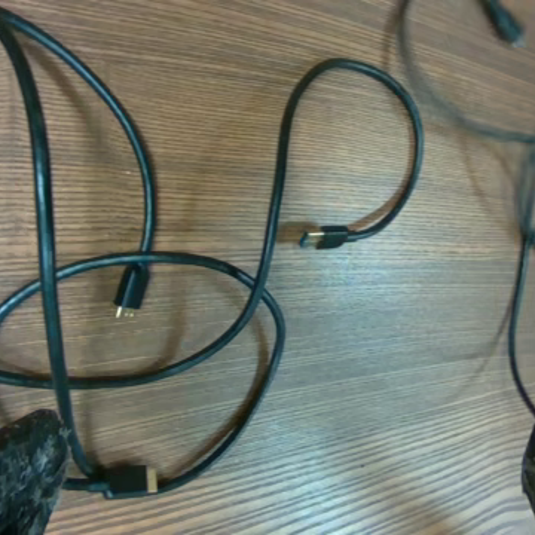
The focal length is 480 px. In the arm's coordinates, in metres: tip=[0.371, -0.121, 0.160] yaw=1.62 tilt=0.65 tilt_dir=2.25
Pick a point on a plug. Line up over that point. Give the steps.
Plug: pixel (133, 284)
Where the gripper would land: (119, 307)
Error right in the picture: about 0.007 m
Error up in the picture: about 0.012 m
Picture right, in the arm's axes = (cos(yaw), sin(yaw)) = (cos(1.62), sin(1.62)) = (-0.049, 0.999)
Picture up, in the arm's axes = (-sin(yaw), cos(yaw)) = (-0.999, -0.049)
Move = error right * picture right + error up * picture up = 0.007 * (-0.049, 0.999) + 0.012 * (-0.999, -0.049) = (-0.012, 0.006) m
Goal = tip + move = (0.371, -0.121) + (-0.012, 0.006) = (0.359, -0.115) m
Length of the move = sqrt((-0.012)^2 + 0.006^2) = 0.013 m
Lined up before moving (within 0.02 m)? 0.013 < 0.02, so yes
